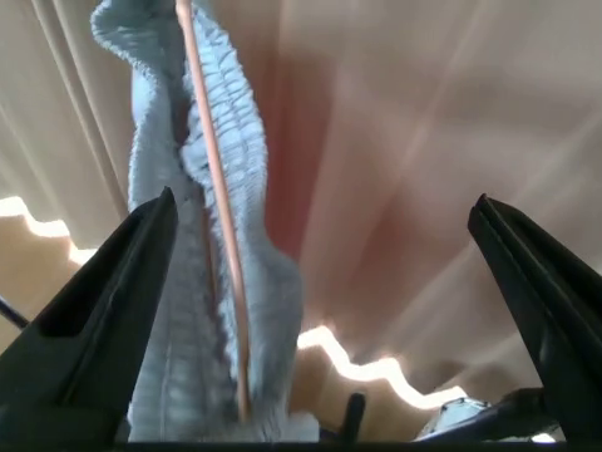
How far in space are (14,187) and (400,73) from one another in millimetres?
885

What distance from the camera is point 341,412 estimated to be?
1.024m

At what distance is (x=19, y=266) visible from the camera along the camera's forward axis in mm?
1056

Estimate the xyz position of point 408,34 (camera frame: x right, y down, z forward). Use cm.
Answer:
(10.1, -17.9, 38.0)

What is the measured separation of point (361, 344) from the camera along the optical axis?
3.425ft

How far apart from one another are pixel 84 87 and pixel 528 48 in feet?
1.777

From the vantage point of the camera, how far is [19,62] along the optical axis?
1.786 ft

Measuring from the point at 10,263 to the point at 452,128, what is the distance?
113.1 centimetres

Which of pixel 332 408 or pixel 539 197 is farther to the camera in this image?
pixel 332 408

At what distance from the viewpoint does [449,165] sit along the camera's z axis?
496 millimetres

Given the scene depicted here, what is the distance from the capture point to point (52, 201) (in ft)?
2.963

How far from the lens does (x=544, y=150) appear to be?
0.444m

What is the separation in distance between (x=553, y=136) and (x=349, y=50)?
0.232 m

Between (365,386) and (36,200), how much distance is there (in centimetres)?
91.4

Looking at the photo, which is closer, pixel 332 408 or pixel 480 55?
pixel 480 55

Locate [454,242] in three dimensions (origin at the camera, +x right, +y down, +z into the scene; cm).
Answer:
(23.3, 2.5, 61.7)

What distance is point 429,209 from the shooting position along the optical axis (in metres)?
0.570

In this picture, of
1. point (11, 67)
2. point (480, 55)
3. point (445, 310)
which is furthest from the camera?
point (445, 310)

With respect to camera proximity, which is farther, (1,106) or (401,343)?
(401,343)

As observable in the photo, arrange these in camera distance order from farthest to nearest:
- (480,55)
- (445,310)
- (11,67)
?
(445,310) → (11,67) → (480,55)

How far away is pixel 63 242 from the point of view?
1095 millimetres

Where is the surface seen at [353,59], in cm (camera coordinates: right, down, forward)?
(5.4, -17.0, 41.8)

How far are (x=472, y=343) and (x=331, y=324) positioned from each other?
0.337 metres
